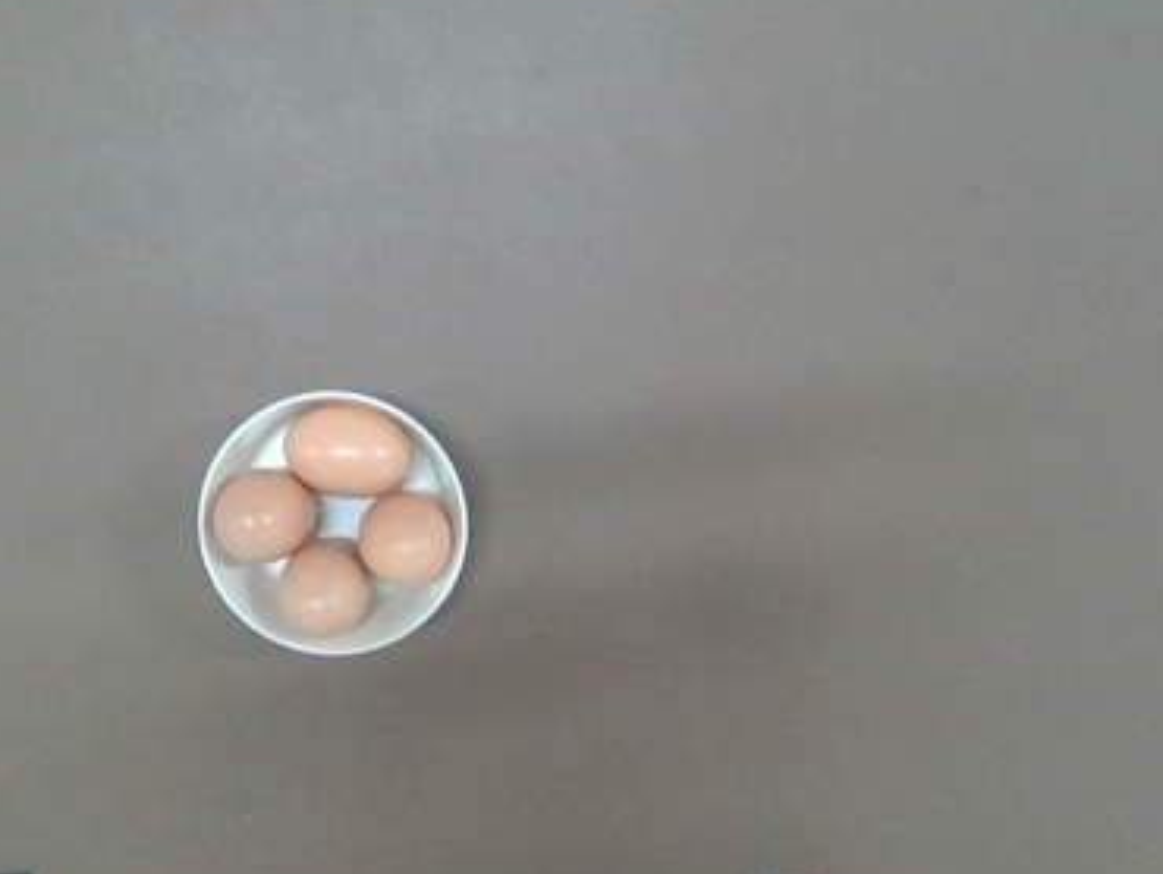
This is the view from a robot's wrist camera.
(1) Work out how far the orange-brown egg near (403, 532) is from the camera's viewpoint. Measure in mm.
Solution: Around 541 mm.
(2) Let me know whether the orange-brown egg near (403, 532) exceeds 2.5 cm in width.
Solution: Yes.
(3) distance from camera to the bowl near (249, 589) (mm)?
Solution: Around 553 mm.
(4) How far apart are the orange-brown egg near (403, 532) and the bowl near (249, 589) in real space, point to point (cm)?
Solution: Around 7.7 cm.
